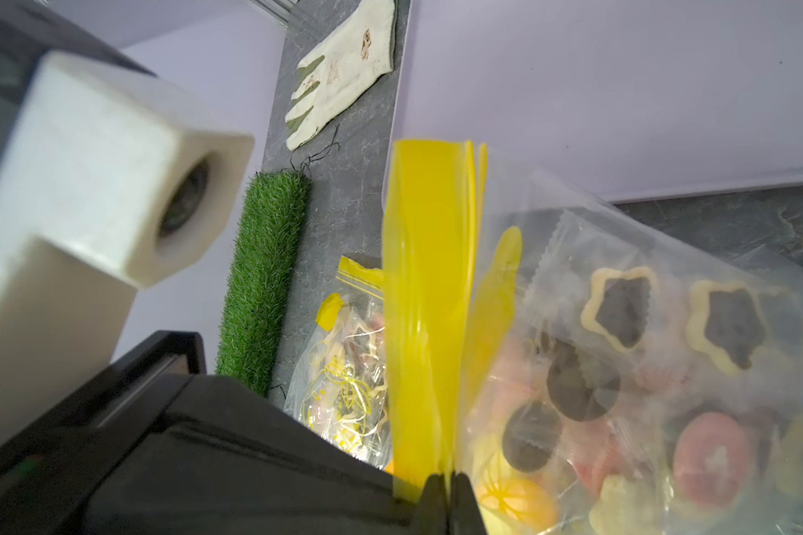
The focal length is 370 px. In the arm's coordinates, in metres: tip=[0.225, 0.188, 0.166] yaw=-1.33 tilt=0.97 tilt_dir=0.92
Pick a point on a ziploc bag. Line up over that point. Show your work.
Ziploc bag: pixel (336, 395)
Going straight down, the gripper lands at: (444, 498)
Offset right in the image ~ -0.236 m
Offset up in the image ~ 0.017 m
Image right, in the arm's axes = (cos(yaw), sin(yaw)) = (cos(-1.33), sin(-1.33)) = (0.238, -0.971)
Image up, in the arm's axes = (-sin(yaw), cos(yaw)) = (0.971, 0.238)
Move = offset right * image right + offset up * image up = -0.236 * (0.238, -0.971) + 0.017 * (0.971, 0.238) = (-0.040, 0.233) m
Goal = tip + move = (0.225, 0.188) + (-0.040, 0.233) = (0.185, 0.421) m
Distance to move = sqrt((-0.040)**2 + 0.233**2) = 0.236 m
Already lined up (within 0.02 m)? 0.236 >= 0.02, so no
